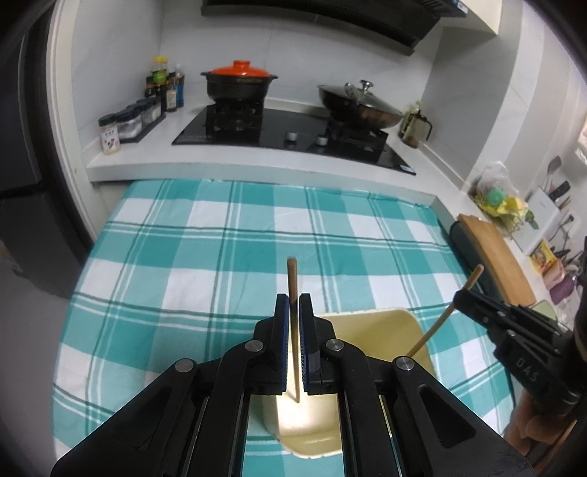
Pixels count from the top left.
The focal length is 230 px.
- the surface at (x=204, y=252) observed depth: 37.0 cm
- the surface at (x=128, y=98) observed depth: 49.8 cm
- the surface at (x=400, y=260) observed depth: 44.3 cm
- the surface at (x=252, y=90) observed depth: 56.8 cm
- the surface at (x=294, y=196) observed depth: 51.8 cm
